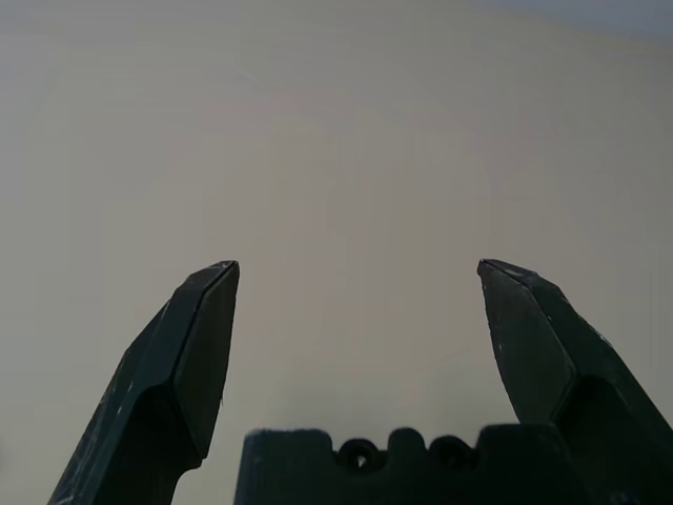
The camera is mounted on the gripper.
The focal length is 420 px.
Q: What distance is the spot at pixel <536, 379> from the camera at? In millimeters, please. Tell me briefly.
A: 90 millimeters, roughly.
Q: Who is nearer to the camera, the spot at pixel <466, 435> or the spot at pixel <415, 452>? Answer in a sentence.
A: The closer one is the spot at pixel <415, 452>.
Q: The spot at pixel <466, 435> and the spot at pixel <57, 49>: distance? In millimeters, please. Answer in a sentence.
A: I get 607 millimeters.
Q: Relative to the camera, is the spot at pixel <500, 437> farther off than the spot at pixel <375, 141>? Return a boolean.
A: false
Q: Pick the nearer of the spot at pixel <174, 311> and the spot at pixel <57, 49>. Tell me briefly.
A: Closer: the spot at pixel <174, 311>
